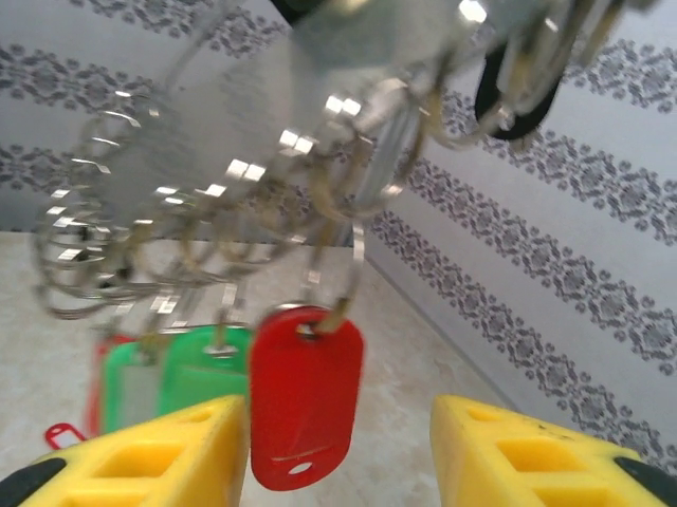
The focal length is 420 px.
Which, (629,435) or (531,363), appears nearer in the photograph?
(629,435)

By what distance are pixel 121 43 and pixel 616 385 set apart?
2.688 ft

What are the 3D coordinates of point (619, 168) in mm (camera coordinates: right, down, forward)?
(380, -121, 557)

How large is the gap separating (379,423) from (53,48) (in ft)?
2.094

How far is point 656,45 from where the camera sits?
1.734 ft

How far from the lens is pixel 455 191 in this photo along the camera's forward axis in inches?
30.46

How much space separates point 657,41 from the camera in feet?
1.731

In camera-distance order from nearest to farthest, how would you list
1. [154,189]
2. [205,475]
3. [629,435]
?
[205,475] < [154,189] < [629,435]

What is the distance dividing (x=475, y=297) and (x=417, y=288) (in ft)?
0.445

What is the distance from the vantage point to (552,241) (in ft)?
2.051

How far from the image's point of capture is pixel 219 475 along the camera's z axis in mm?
71

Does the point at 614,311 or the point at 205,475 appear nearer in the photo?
the point at 205,475

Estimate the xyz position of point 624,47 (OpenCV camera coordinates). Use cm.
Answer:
(38.7, -28.6, 55.7)

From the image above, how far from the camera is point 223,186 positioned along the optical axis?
0.245ft

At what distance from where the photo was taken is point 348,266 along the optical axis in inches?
32.50

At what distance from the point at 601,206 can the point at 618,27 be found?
0.244m

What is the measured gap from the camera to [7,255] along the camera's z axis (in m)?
0.533

